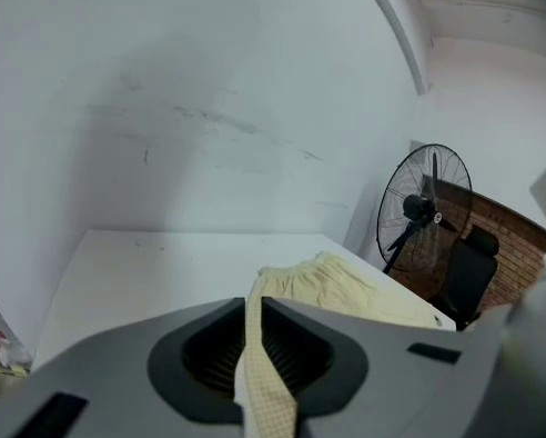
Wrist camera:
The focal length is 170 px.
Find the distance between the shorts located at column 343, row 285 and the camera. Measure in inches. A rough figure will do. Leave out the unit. 14
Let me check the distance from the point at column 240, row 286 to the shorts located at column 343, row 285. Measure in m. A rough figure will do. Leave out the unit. 0.23
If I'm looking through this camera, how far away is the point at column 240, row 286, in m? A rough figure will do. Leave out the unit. 0.28
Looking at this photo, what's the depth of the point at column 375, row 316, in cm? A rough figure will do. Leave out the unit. 29
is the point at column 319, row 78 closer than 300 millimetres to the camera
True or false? False
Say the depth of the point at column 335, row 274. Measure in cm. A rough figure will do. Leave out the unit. 39
